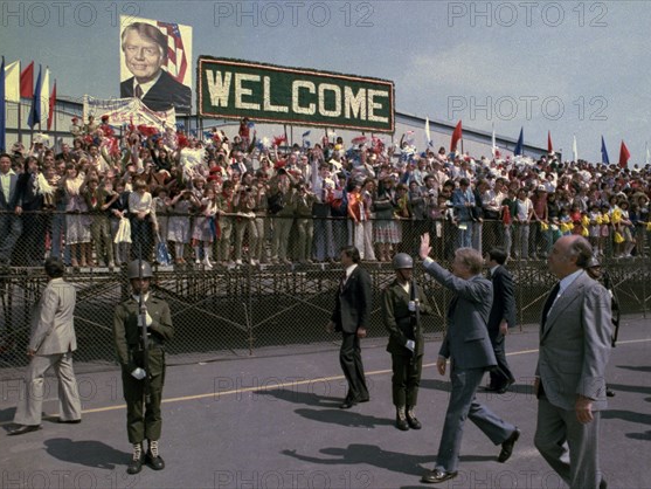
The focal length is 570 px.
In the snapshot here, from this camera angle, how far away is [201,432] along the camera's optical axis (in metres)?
6.74

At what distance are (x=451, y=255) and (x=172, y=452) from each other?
29.5ft

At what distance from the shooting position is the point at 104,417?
24.3ft

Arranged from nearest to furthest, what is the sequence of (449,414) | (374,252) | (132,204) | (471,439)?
1. (449,414)
2. (471,439)
3. (132,204)
4. (374,252)

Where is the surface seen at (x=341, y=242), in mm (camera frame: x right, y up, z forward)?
(362, 39, 12569)

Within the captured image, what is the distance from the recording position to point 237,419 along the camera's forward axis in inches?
284

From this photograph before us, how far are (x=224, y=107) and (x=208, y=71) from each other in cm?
101

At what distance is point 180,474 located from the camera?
5503mm

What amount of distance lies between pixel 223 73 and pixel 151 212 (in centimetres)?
683

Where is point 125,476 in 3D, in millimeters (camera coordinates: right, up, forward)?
(-1927, -2237, 5498)

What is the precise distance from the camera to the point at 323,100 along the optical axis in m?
17.5

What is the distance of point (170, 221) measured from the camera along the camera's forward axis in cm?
1077

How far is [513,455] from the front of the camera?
589 cm

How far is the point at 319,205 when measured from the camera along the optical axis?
12.6m

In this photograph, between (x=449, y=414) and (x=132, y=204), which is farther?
(x=132, y=204)

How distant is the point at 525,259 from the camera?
14.9m

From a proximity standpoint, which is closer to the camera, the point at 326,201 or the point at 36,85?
the point at 326,201

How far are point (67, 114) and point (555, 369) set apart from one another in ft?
111

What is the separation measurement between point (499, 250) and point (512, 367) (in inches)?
109

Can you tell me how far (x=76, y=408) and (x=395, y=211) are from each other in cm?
829

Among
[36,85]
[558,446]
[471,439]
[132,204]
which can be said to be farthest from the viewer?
[36,85]

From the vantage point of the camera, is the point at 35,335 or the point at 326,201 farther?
the point at 326,201

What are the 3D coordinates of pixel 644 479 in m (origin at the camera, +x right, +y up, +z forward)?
(2.94, -2.16, 5.23)
